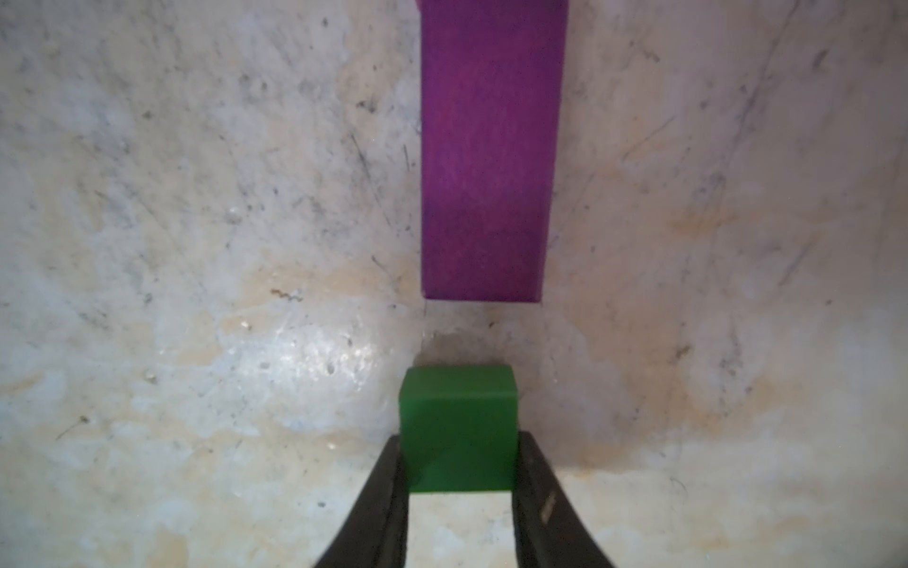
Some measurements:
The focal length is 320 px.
**Question:** I'm about to grab the green square block seen at [458, 403]. How wide is it?
A. 31 mm B. 16 mm C. 9 mm D. 5 mm
**Answer:** A

**Question:** In three-dimensional space, how far apart are the green square block seen at [458, 403] and the purple rectangular block seen at [493, 44]?
A. 128 mm B. 77 mm
**Answer:** B

